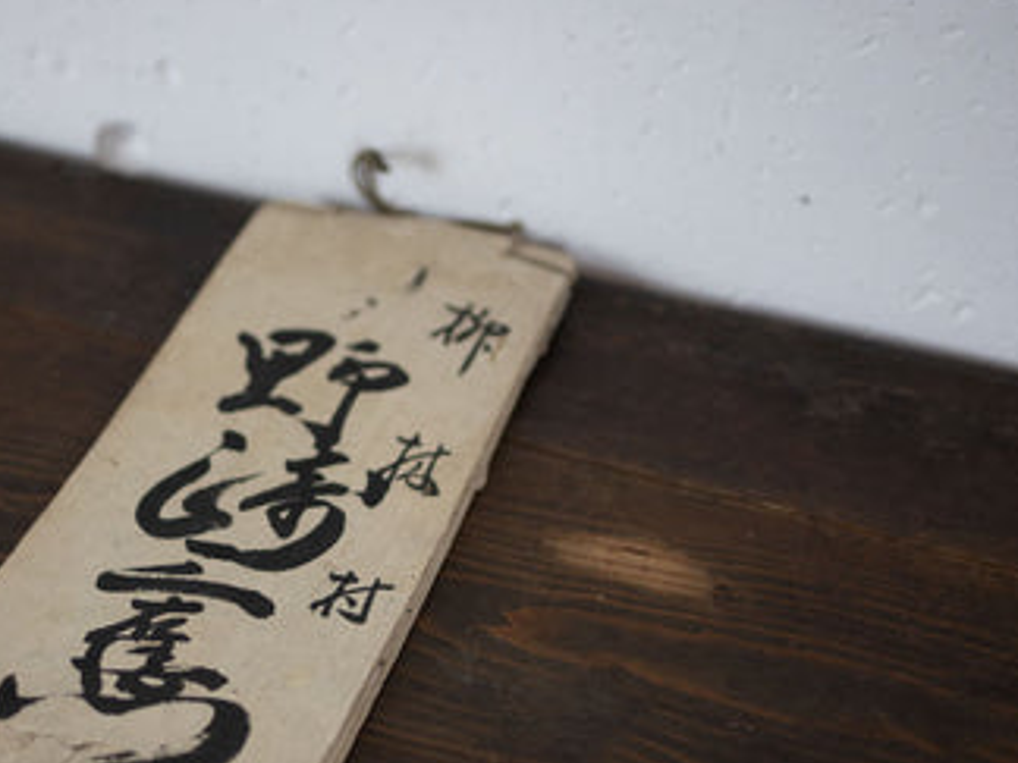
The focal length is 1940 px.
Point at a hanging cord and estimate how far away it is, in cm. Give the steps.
Location: (381, 205)
Edges: (353, 171), (519, 237)
Apparent size = sqrt((519 - 353)**2 + (237 - 171)**2) = 179 px
Real size ~ 7.2 cm
Distance = focal length * real size / apparent size = 1940 * 7.2 / 179 = 78.0 cm
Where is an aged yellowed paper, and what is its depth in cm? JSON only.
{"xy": [212, 595], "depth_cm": 62.2}
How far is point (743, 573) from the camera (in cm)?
64.3
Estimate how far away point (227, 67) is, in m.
0.78
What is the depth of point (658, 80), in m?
0.71
